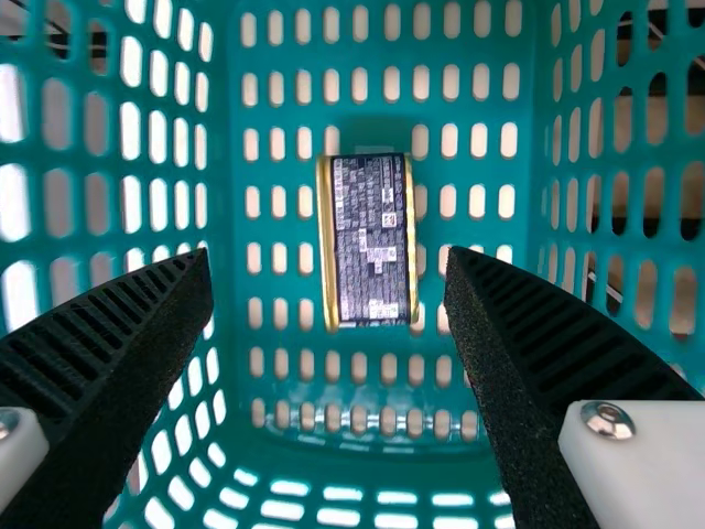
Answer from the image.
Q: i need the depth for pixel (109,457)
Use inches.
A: 3.3 in.
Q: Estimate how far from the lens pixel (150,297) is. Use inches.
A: 4.2 in.
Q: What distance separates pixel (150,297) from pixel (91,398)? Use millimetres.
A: 35 mm.
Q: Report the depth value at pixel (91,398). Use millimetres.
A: 76 mm.
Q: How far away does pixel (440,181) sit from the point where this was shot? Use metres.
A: 0.269 m.
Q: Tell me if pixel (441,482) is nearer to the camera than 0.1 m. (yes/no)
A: No.
